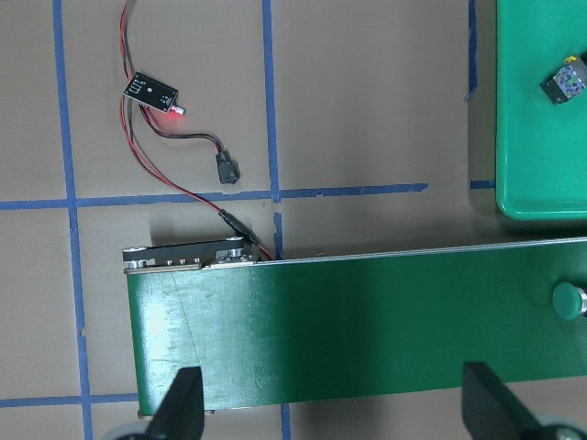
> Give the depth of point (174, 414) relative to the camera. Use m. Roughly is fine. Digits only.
0.12
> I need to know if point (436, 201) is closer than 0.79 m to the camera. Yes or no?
yes
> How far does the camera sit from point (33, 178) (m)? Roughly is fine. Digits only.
0.50
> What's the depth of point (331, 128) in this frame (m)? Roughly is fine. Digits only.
0.51
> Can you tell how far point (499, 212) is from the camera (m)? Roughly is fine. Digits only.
0.52
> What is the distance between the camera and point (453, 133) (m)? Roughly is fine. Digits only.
0.52
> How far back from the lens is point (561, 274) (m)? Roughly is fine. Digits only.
0.46
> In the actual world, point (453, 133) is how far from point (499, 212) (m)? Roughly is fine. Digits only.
0.11
